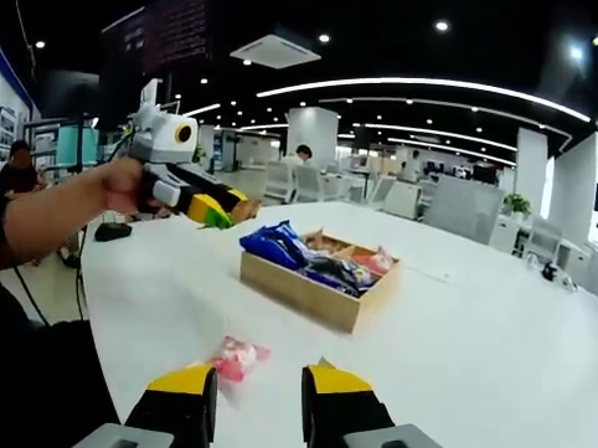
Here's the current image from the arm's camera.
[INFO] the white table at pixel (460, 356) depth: 25.4 centimetres
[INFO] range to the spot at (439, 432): 15.0 centimetres
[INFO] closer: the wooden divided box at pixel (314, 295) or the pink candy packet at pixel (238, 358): the pink candy packet
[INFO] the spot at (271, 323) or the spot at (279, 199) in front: the spot at (271, 323)
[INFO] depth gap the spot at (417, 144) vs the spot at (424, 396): 509.0 centimetres
